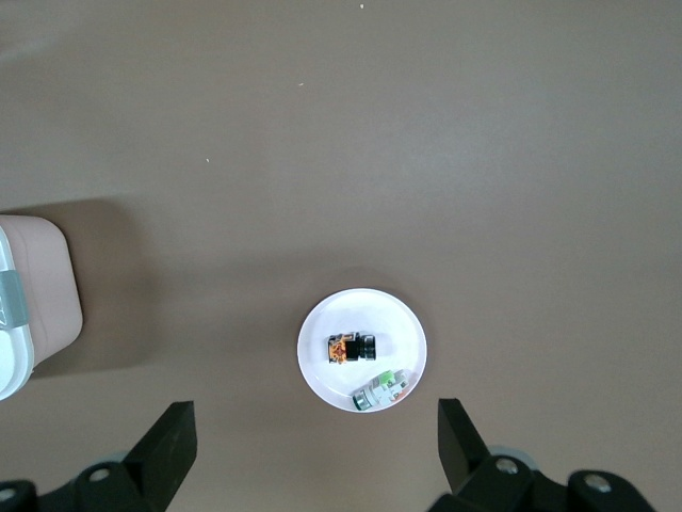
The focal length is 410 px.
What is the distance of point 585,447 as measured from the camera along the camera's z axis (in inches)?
23.96

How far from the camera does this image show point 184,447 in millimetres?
140

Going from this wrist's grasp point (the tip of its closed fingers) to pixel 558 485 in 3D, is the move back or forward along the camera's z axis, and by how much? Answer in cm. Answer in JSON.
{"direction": "back", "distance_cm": 6.0}

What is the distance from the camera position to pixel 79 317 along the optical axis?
0.603 m

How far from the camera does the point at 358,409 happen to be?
0.588 meters

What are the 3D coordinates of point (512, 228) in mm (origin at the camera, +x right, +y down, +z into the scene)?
(235, -40, 573)

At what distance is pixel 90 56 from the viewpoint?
570 mm

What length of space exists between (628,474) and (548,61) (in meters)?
0.607

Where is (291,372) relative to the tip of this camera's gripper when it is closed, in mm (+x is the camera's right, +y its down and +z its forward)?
(-67, 112, 453)

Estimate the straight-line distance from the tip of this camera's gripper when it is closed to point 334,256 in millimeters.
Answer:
431

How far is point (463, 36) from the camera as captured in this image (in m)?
0.543

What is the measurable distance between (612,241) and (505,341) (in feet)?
0.662

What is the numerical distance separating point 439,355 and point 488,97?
0.366m

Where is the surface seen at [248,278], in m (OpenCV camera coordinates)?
(-0.138, 0.031, 0.601)

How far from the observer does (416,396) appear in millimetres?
612

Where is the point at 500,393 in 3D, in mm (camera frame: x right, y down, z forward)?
(231, 199, 605)

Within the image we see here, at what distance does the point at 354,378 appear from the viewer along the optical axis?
610 millimetres

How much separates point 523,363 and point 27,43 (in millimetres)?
838

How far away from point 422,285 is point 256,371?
279mm

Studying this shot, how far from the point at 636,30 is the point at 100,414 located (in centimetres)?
94.0

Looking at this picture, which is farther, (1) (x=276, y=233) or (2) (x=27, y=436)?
(2) (x=27, y=436)

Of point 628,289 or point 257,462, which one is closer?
point 628,289

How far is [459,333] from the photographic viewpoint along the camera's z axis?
0.596 m

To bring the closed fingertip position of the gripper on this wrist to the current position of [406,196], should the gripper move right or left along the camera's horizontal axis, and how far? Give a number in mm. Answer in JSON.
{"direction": "right", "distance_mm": 98}

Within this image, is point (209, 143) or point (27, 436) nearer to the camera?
point (209, 143)
